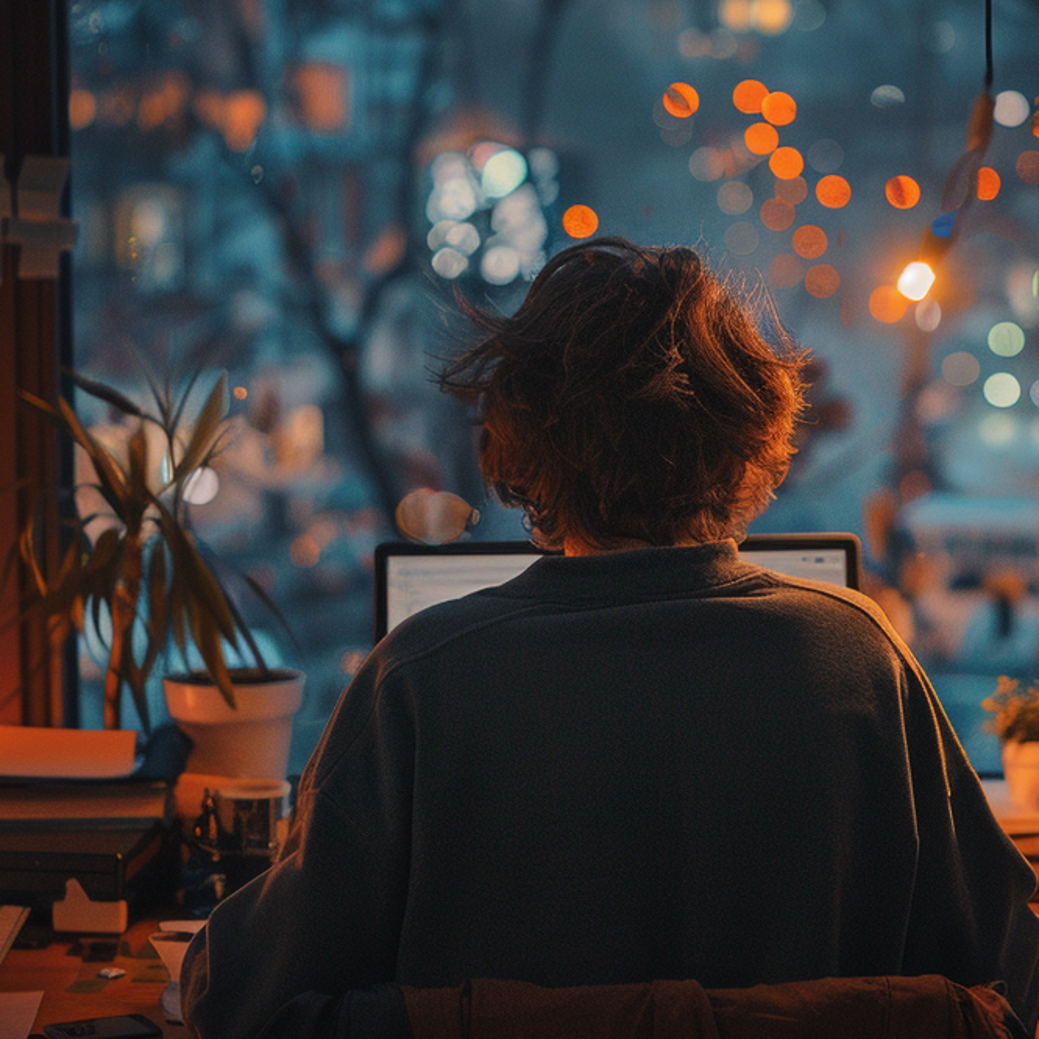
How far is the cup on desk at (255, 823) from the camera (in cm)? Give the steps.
Opposite edges: (213, 808), (290, 808)
Physical span ~ 9.8 cm
Apparent span = 290 - 213 = 77 px
Focal length ~ 1810 px
Distance from the camera = focal length * physical span / apparent span = 1810 * 9.8 / 77 = 230.4 cm
